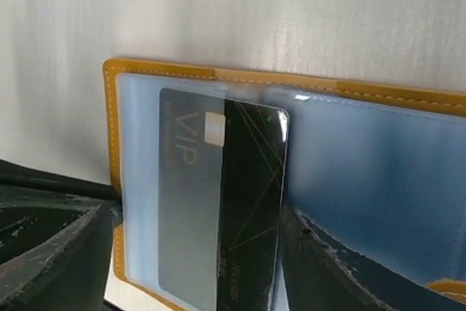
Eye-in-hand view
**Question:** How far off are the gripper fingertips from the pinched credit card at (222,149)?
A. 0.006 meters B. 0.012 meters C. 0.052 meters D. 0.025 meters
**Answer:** D

